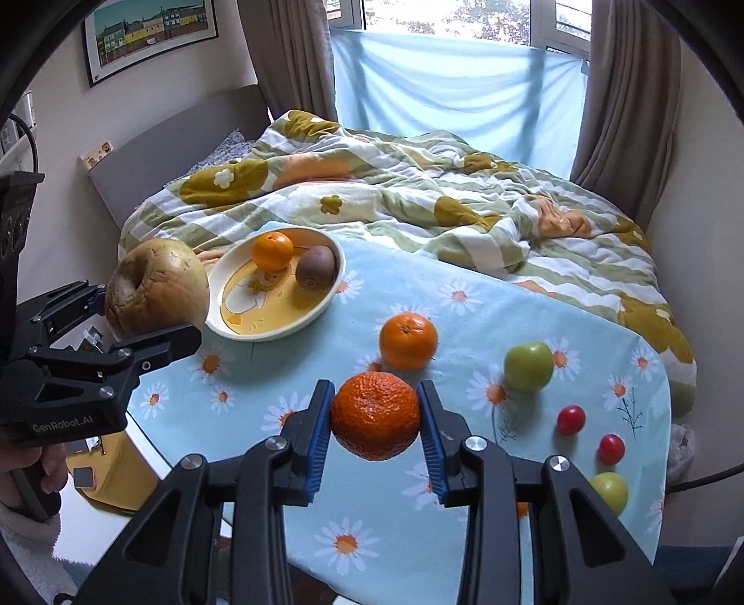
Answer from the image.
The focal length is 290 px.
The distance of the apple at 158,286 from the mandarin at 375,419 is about 4.9 inches.
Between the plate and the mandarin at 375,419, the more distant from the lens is the plate.
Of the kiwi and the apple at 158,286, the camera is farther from the kiwi.
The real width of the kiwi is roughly 2.0 inches.
